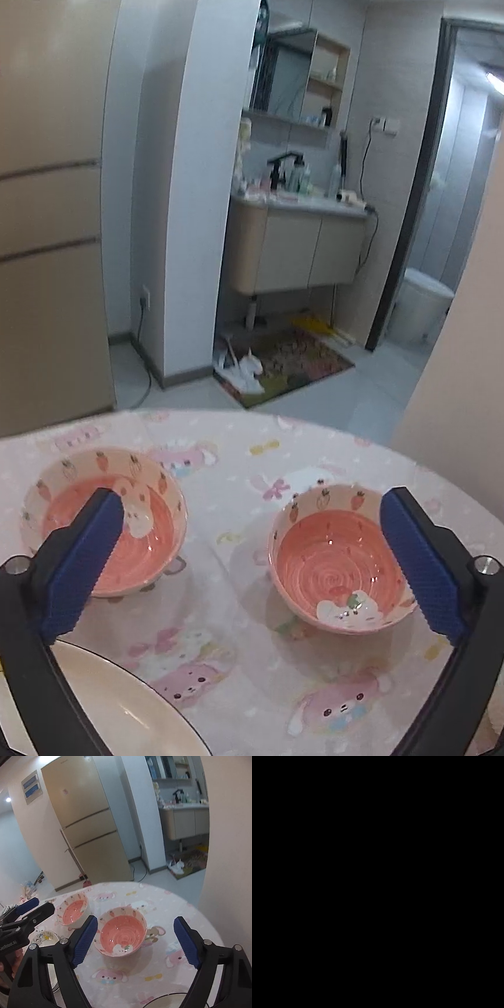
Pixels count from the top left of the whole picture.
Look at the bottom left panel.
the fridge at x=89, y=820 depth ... 99 cm.
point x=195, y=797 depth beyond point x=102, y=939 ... 101 cm.
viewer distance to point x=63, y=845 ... 150 cm.
